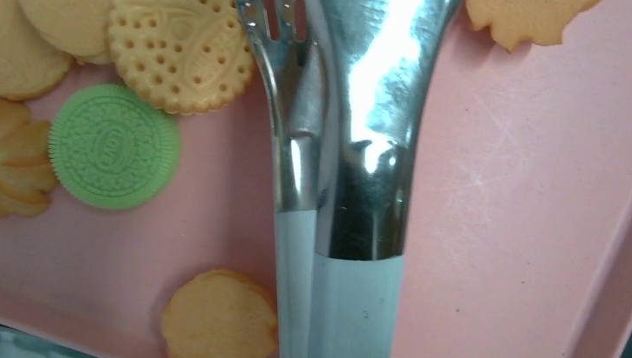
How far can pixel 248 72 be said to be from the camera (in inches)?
4.87

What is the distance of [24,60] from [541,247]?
0.19m

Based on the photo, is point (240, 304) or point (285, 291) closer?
point (285, 291)

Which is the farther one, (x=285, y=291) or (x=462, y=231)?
(x=462, y=231)

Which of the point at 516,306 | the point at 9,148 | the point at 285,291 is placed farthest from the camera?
the point at 516,306

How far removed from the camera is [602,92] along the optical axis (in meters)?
0.14

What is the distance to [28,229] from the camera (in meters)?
0.14

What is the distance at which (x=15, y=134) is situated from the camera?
12.3cm

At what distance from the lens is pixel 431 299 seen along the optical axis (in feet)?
0.46

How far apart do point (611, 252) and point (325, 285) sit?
4.85 inches

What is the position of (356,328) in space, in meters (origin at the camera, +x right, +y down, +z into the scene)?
(0.009, 0.032, 0.082)

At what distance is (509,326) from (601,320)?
3.3 centimetres

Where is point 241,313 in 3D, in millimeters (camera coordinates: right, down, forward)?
(-25, 45, 126)

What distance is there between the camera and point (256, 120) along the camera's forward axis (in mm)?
135

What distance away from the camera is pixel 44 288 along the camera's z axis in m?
0.14

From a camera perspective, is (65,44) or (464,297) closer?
(65,44)

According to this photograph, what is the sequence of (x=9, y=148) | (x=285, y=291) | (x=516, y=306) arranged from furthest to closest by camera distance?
(x=516, y=306)
(x=9, y=148)
(x=285, y=291)

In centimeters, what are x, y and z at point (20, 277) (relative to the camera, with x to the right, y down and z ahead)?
(-10.9, 3.6, 13.6)

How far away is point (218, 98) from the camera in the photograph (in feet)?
0.40

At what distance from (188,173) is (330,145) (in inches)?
3.02

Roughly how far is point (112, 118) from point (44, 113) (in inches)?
1.10

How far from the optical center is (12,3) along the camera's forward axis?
0.395 ft
